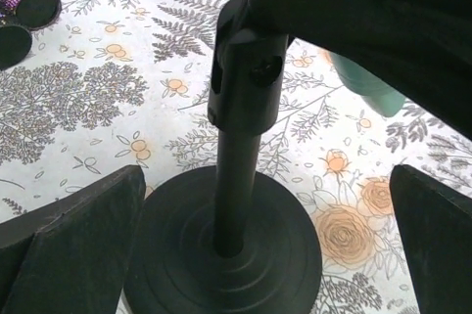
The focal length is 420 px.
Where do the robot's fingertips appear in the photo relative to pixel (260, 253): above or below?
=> above
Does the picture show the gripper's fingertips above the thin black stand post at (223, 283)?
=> yes
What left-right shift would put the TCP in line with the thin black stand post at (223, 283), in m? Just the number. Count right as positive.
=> -0.026
